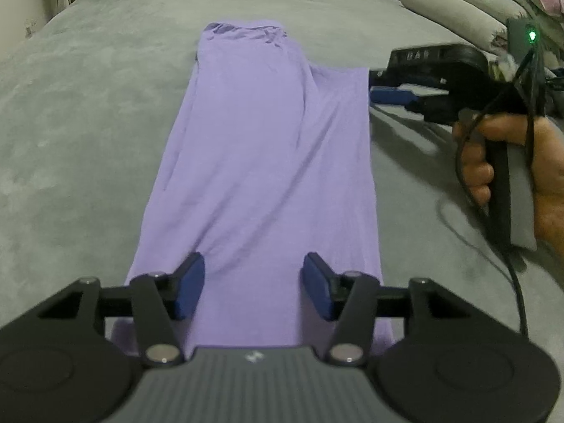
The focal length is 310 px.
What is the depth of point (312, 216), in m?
0.190
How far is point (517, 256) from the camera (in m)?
0.178
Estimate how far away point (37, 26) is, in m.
1.543
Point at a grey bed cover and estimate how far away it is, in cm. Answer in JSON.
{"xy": [32, 180], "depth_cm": 19.3}
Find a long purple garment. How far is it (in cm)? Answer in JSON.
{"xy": [264, 178], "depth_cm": 21.1}
